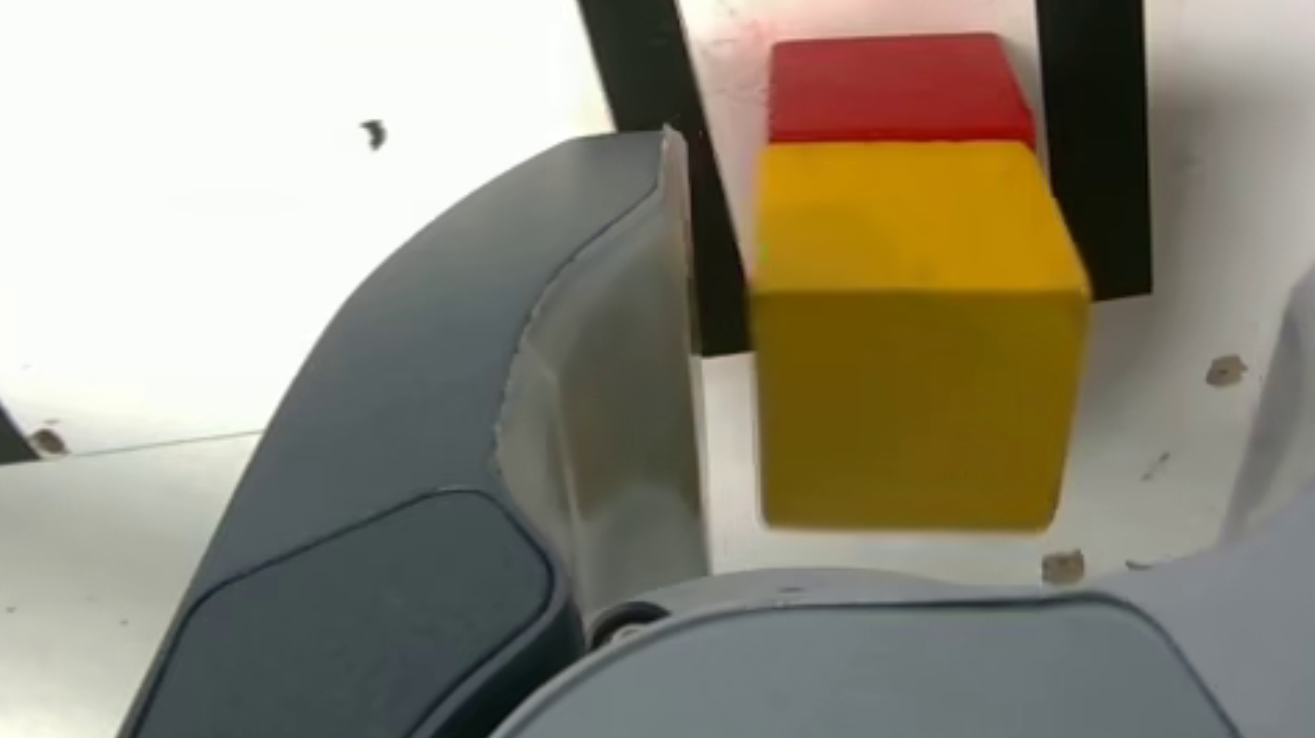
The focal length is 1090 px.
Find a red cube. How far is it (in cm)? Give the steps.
Position in the image: (892, 87)
Opposite edges: (769, 84), (1020, 92)
Span in pixels = sqrt((1020 - 769)^2 + (92 - 84)^2) = 251 px
Physical span ≈ 4.0 cm
Depth = focal length * physical span / span in pixels = 1090 * 4.0 / 251 = 17.4 cm
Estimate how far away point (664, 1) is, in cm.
19.6
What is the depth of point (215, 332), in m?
0.246
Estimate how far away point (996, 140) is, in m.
0.155
